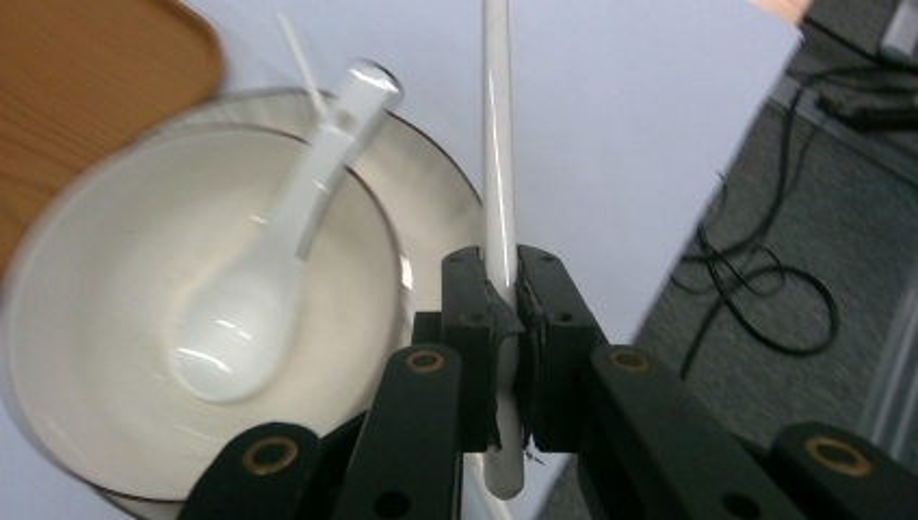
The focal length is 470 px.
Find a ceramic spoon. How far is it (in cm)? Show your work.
Pixel: (237, 319)
Endpoints: (195, 395), (393, 79)
Span in pixels = √((393 − 195)² + (395 − 79)²) = 373 px
Actual span ≈ 13.5 cm
Depth = focal length × actual span / span in pixels = 470 × 13.5 / 373 = 17.0 cm
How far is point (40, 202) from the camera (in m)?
0.213
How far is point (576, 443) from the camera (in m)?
0.079
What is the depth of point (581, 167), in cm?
25.0
